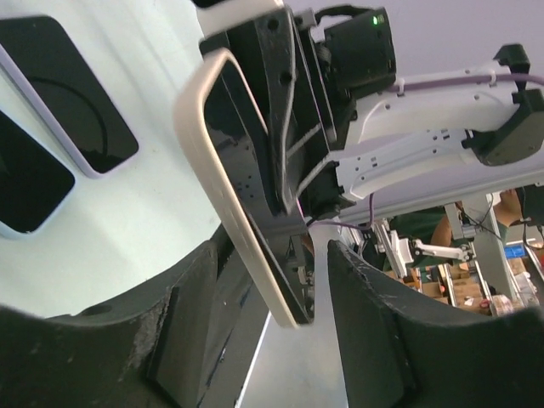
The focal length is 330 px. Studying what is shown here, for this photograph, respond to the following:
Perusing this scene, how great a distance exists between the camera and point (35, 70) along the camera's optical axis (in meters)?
0.29

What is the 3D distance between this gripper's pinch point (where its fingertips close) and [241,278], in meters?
0.35

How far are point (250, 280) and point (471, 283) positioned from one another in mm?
4267

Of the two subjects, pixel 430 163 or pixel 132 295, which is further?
pixel 430 163

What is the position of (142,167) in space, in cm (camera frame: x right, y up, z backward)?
(-15.2, 4.4, -37.9)

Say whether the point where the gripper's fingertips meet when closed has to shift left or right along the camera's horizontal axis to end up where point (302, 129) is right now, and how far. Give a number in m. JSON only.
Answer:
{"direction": "right", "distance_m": 0.020}

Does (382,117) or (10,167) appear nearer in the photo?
(10,167)

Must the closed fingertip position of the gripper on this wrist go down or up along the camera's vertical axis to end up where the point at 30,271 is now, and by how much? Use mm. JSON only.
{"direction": "down", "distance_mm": 32}

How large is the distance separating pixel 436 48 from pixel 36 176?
0.74m

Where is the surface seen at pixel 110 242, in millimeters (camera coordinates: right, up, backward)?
(-159, -35, -320)

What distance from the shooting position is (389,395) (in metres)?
0.07

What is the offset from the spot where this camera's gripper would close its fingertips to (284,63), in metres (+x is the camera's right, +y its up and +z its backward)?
(0.008, 0.105, -0.053)

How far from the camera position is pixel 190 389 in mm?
98

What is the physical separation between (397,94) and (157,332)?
1.126 feet

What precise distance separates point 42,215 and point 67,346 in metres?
0.27

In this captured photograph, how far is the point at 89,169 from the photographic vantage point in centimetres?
31.1

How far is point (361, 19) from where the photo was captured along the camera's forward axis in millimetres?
283

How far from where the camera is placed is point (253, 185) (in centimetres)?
18.5

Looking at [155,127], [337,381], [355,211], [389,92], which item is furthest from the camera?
[355,211]

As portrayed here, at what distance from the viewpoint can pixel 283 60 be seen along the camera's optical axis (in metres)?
0.20

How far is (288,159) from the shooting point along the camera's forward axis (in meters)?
0.20

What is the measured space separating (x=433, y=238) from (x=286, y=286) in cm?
148.4

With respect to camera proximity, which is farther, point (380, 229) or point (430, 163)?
point (380, 229)

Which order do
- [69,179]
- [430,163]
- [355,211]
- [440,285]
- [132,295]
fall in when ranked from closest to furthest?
[132,295], [69,179], [430,163], [355,211], [440,285]

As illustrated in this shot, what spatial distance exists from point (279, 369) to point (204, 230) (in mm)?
250

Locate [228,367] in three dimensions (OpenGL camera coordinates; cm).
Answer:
(-5.8, -20.1, -41.2)

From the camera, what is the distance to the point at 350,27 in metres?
0.28
